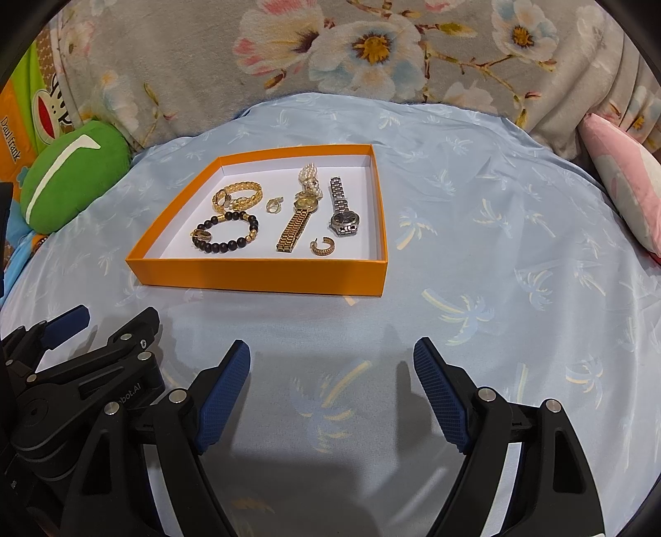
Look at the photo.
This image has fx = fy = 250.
**Can you tell how far the point at column 371, row 295 is from the camera in centimetres? Leave out the unit.**
16.5

**Please give distance of the point at column 360, row 112 from the point at column 233, row 196. Measure in centimetres. Leave out the unit.**
26.2

**Which one is more in the foreground, the point at column 277, row 264 or the point at column 233, row 196?**
point at column 277, row 264

**How much farther away does the point at column 360, row 112 sit than the point at column 409, row 405 in centimetres? Leave out the unit.**
25.1

